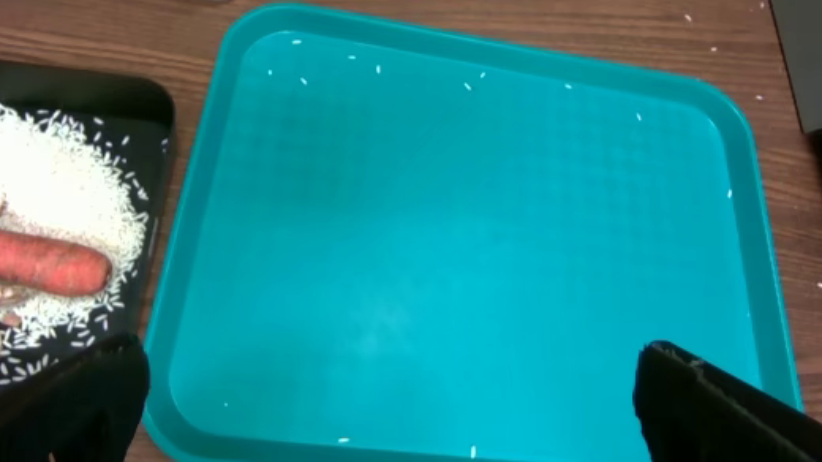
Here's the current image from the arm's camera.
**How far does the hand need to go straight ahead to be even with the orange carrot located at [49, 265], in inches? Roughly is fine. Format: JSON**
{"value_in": 6}

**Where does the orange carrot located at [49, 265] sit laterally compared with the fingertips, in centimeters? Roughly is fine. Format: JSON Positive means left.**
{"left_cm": 19}

